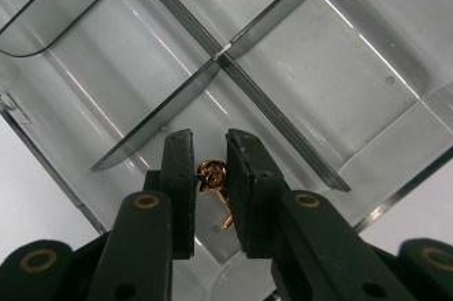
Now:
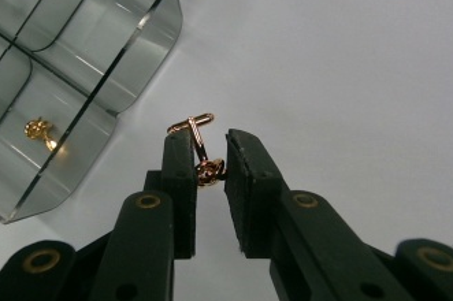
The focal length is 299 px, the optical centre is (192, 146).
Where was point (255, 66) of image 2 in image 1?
out of view
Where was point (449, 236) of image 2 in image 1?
out of view
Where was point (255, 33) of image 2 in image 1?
out of view
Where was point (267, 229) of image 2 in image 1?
on the gripper
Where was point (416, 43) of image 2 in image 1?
out of view
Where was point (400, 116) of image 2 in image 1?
out of view
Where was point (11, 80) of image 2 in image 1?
[175, 88]
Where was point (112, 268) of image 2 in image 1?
on the gripper
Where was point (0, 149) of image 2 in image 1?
[139, 180]
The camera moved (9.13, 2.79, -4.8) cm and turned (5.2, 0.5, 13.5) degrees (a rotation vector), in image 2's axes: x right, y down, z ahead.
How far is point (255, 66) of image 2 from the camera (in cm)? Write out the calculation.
In image 1: out of view, so can't triangulate
Depth ≈ 15.8 cm
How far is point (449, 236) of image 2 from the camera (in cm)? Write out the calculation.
In image 1: out of view, so can't triangulate
Depth ≈ 14.3 cm
